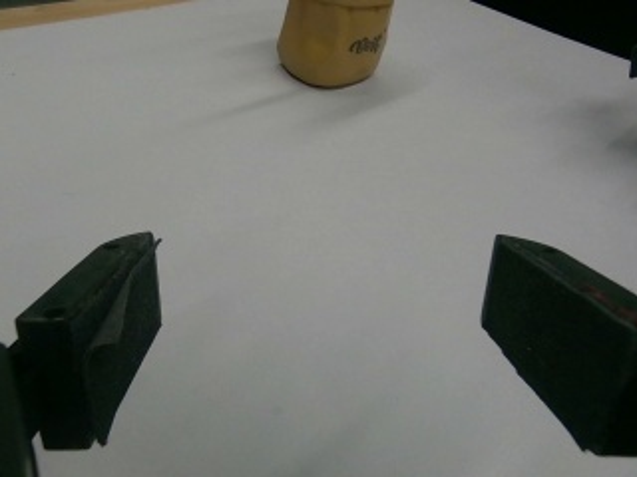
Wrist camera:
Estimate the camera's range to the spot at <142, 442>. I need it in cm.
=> Depth: 13.9cm.
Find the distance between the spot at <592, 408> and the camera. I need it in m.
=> About 0.075m.
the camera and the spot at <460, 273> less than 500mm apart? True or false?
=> True.
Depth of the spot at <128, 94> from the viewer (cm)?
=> About 28.6cm.
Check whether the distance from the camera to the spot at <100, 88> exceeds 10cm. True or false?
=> True.
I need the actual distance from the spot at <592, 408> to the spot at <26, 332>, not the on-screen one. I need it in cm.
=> roughly 9.0cm
